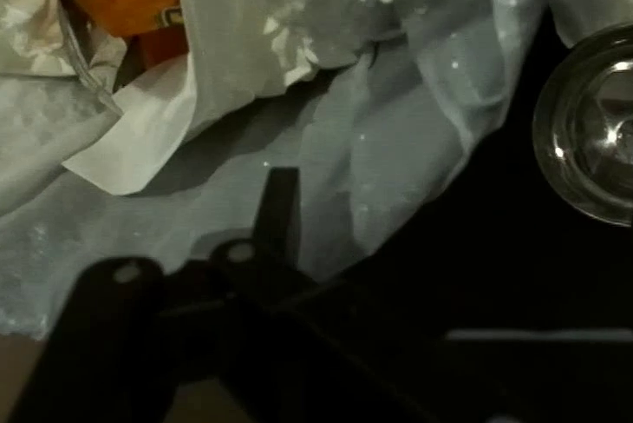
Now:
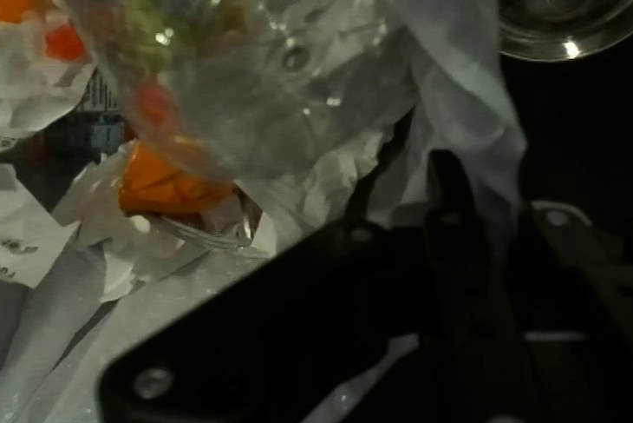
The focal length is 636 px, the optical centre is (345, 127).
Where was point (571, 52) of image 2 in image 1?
out of view
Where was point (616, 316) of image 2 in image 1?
on the gripper
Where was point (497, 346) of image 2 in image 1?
on the gripper
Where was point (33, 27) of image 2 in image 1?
hidden
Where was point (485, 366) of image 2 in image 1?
on the gripper
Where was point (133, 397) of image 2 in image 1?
on the gripper
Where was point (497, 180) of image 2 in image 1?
on the gripper
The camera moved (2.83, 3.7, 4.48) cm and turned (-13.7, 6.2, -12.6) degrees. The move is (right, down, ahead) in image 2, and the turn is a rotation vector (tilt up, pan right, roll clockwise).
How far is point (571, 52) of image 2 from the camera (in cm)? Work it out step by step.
Same point in image 1: out of view, so can't triangulate
Depth by eye ≈ 33.9 cm
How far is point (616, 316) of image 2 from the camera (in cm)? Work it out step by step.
Same point in image 1: it moves with the camera, so can't triangulate
Depth by eye ≈ 9.1 cm
